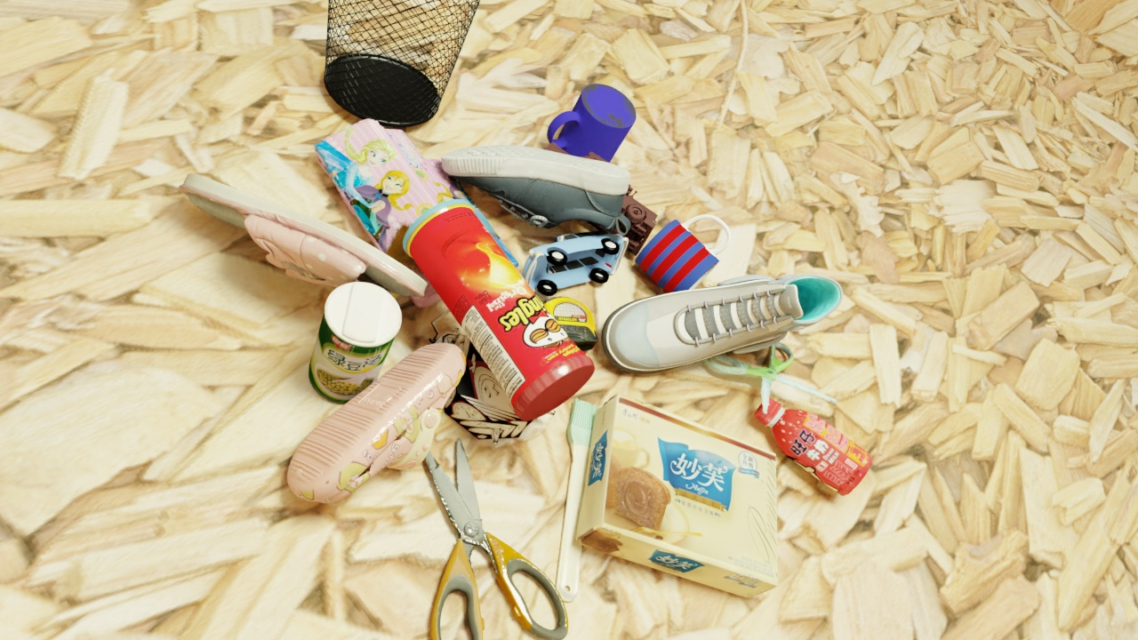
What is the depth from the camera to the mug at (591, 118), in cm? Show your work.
Edges: (613, 87), (571, 155)
Physical span parallel to the image plane ≈ 10.6 cm
Apparent span = √((613 - 571)² + (155 - 87)²) = 80 px
Focal length ≈ 820 px
Distance from the camera = focal length · physical span / apparent span = 820 · 10.6 / 80 = 108.7 cm
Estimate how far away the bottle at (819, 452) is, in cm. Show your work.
Edges: (761, 405), (862, 479)
Physical span parallel to the image plane ≈ 14.7 cm
Apparent span = √((862 - 761)² + (479 - 405)²) = 125 px
Distance from the camera = focal length · physical span / apparent span = 820 · 14.7 / 125 = 96.4 cm
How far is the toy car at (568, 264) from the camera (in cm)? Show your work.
Edges: (521, 272), (626, 248)
Physical span parallel to the image plane ≈ 12.7 cm
Apparent span = √((626 - 521)² + (272 - 248)²) = 108 px
Distance from the camera = focal length · physical span / apparent span = 820 · 12.7 / 108 = 96.4 cm
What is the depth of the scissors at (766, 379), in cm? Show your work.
Edges: (705, 361), (835, 401)
Physical span parallel to the image plane ≈ 16.7 cm
Apparent span = √((835 - 705)² + (401 - 361)²) = 136 px
Distance from the camera = focal length · physical span / apparent span = 820 · 16.7 / 136 = 100.7 cm
